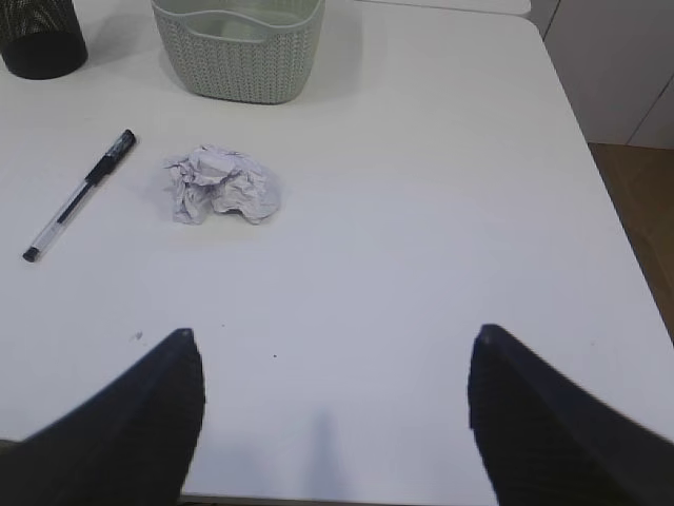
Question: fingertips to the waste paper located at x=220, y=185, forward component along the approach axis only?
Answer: 0.294 meters along the approach axis.

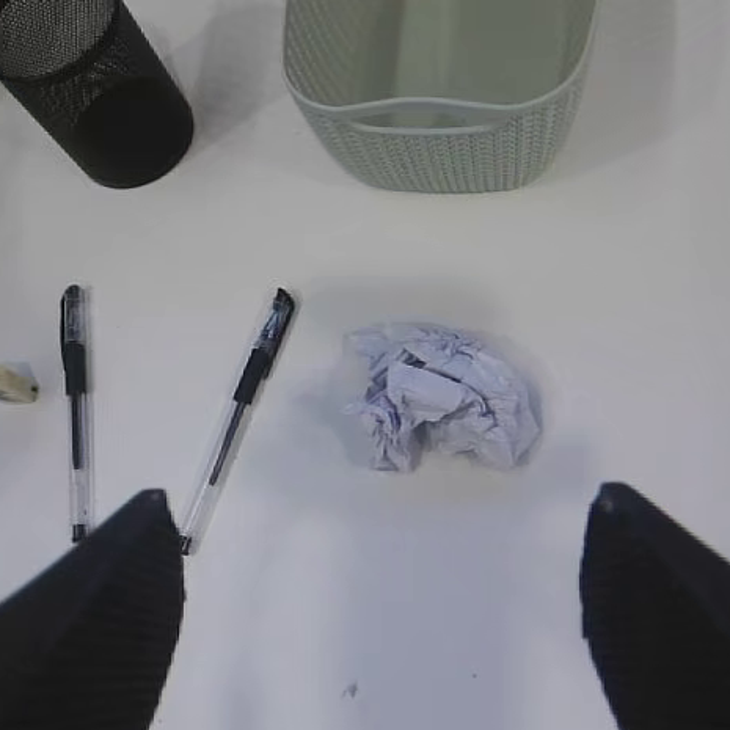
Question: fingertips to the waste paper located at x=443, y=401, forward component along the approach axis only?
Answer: 0.211 meters along the approach axis.

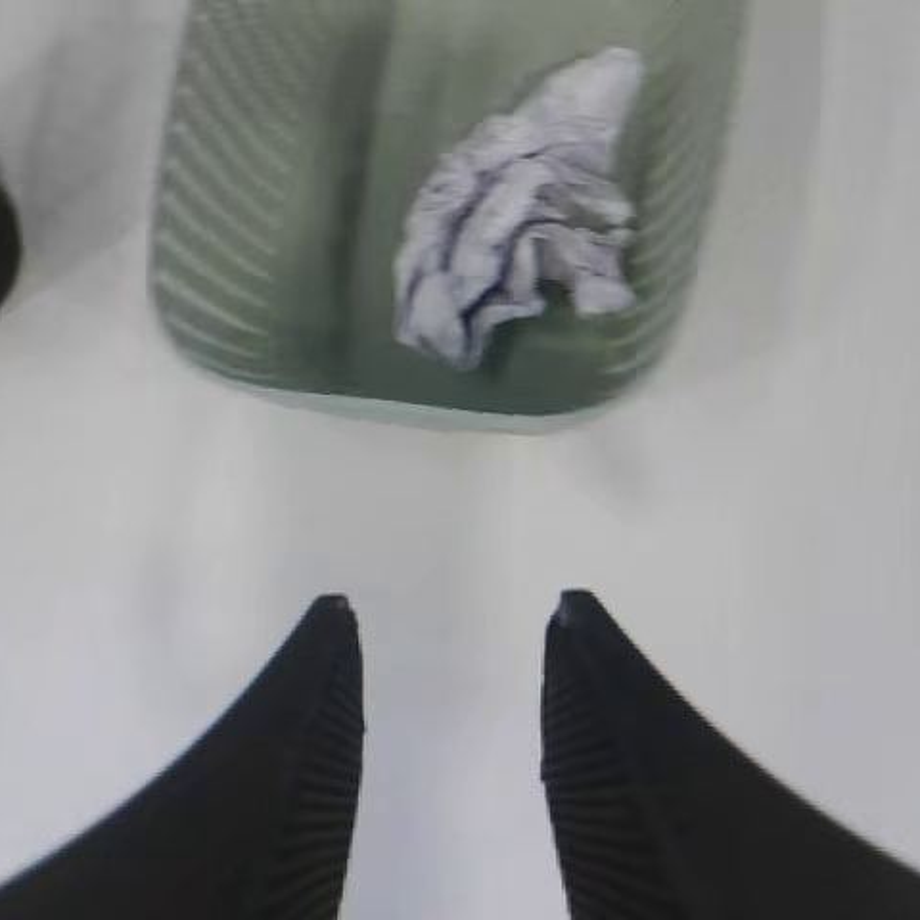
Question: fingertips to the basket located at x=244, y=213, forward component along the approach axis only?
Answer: 0.208 meters along the approach axis.

